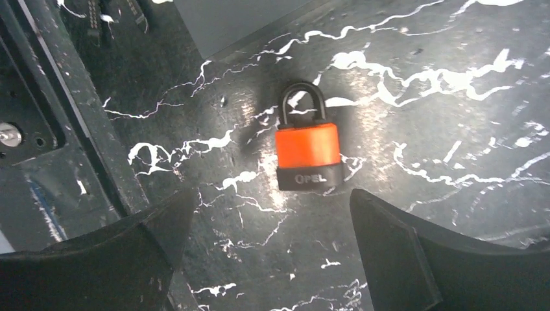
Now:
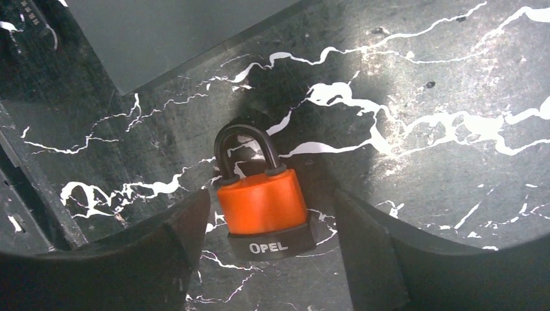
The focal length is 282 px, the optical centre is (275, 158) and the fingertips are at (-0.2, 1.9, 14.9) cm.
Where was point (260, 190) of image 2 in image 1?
[309, 133]
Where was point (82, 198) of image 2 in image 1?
[146, 157]
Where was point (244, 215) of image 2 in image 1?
[295, 152]
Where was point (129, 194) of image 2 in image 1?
[187, 150]
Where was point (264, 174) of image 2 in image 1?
[312, 123]
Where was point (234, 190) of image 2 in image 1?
[290, 131]
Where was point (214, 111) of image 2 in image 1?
[262, 77]
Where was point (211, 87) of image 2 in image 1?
[261, 58]
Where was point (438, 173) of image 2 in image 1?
[429, 117]
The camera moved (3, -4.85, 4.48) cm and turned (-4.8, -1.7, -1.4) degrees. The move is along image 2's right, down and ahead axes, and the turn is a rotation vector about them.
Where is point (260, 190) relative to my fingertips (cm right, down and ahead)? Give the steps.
In image 1: (309, 133)
Lens distortion: small
Corrected for the turn = (309, 133) rotated by (4.8, 1.7, 1.4) degrees = (319, 110)
Parallax in y = 110 - 190 = -80 px
Pixels from centre = 110 - 158 = -48 px
Depth = (focal length · move down - pixels from centre · move ahead) / parallax = (282 · (-4.85) - (-48) · 4.48) / (-80) = (-1367.7 - (-215.04)) / (-80) = -1152.66 / (-80) = 14.4 cm
Right of the camera = (x - centre x) · depth / focal length = (260 - 275) · 14.4 / 282 = -0.8 cm
Down from the camera = (y - centre y) · depth / focal length = (190 - 158) · 14.4 / 282 = 1.6 cm
Offset = (right, down, depth) - fingertips = (-0.8, 1.6, 14.4) - (-0.2, 1.9, 14.9) = (-0.6, -0.3, -0.5) cm
Between the fingers? yes
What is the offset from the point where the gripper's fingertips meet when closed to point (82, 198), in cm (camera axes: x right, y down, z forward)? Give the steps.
In image 1: (146, 157)
Lens distortion: small
Corrected for the turn = (146, 157) rotated by (4.8, 1.7, 1.4) degrees = (156, 130)
Parallax in x = 156 - 82 = 74 px
Pixels from centre = 156 - 275 = -119 px
Depth = (focal length · move right - pixels from centre · move ahead) / parallax = (282 · 3 - (-119) · 4.48) / 74 = (846 - (-533.12)) / 74 = 1379.12 / 74 = 18.6 cm
Right of the camera ≈ -12.9 cm
Down from the camera ≈ 2.7 cm
Offset = (right, down, depth) - fingertips = (-12.9, 2.7, 18.6) - (-0.2, 1.9, 14.9) = (-12.7, 0.8, 3.7) cm
Between the fingers? no
